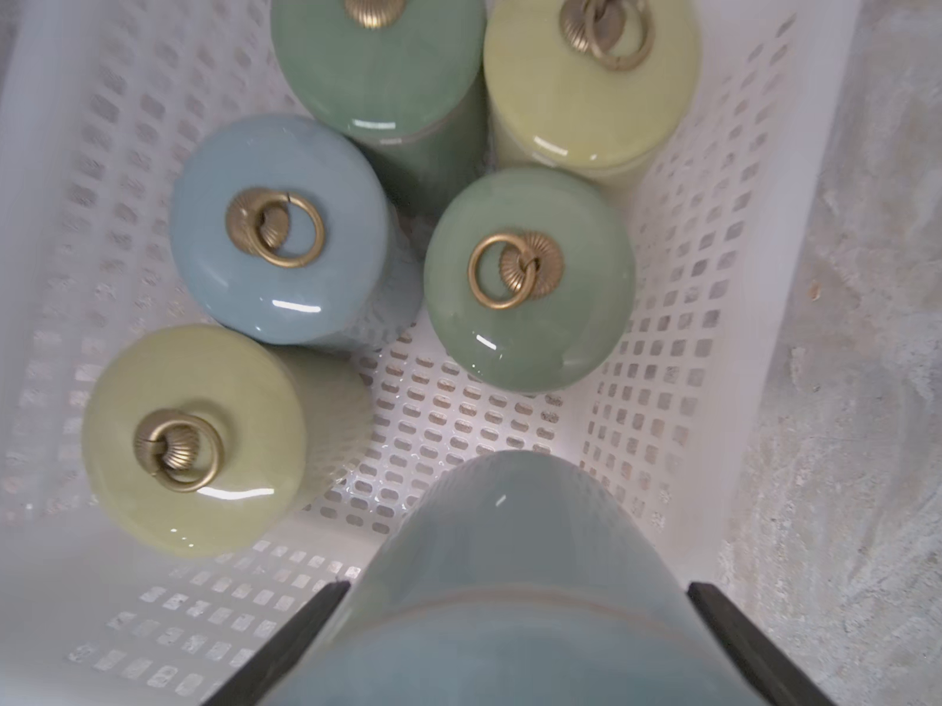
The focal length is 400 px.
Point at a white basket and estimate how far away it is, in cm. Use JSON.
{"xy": [99, 621], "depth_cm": 17.8}
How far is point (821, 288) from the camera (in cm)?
24.1
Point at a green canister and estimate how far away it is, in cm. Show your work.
Pixel: (530, 258)
Opposite edges: (494, 385), (565, 174)
Size in pixels = √((565 - 494)² + (385 - 174)²) = 223 px
Real size ≈ 7.9 cm
Distance = focal length × real size / size in pixels = 400 × 7.9 / 223 = 14.2 cm
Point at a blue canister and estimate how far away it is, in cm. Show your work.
Pixel: (295, 260)
Opposite edges: (191, 293), (384, 196)
Size in pixels = √((384 - 191)² + (293 - 196)²) = 216 px
Real size ≈ 8.0 cm
Distance = focal length × real size / size in pixels = 400 × 8.0 / 216 = 14.8 cm
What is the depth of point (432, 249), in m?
0.15
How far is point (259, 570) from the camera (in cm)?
22.4
